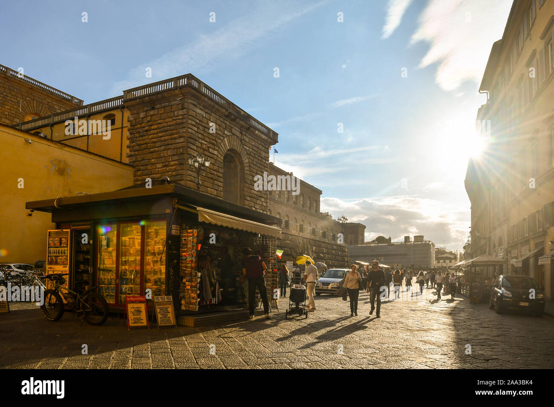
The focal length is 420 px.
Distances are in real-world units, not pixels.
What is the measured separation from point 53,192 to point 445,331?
54.6ft

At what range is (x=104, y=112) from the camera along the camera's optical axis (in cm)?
2092

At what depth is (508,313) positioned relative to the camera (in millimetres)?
14562

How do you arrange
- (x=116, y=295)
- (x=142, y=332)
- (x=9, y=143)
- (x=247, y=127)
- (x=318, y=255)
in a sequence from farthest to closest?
(x=318, y=255), (x=247, y=127), (x=9, y=143), (x=116, y=295), (x=142, y=332)

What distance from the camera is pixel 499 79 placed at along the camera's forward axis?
104 feet

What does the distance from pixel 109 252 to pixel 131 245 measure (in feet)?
2.28

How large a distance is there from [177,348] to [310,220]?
51.5 m

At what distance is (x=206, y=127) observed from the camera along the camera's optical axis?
18.0 m

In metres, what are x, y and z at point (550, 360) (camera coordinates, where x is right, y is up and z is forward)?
(4.00, -2.30, 6.20)

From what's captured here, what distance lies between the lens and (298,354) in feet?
21.0

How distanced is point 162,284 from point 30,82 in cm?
2581

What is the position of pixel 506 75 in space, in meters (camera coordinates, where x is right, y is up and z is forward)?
(15.83, 8.85, 29.34)

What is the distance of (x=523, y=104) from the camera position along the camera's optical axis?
2366cm

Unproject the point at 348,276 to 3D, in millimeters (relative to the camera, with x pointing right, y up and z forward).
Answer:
(2117, -2168, 12594)

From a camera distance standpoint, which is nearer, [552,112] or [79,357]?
[79,357]

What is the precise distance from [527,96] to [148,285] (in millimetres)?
22289

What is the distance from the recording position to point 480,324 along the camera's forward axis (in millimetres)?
11086

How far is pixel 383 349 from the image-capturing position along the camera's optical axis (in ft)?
22.8

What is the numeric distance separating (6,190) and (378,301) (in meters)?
14.9

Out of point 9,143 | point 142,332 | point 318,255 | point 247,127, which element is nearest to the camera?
point 142,332

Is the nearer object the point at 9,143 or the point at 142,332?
the point at 142,332

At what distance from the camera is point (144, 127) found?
1852 cm

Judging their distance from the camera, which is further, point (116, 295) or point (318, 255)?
point (318, 255)
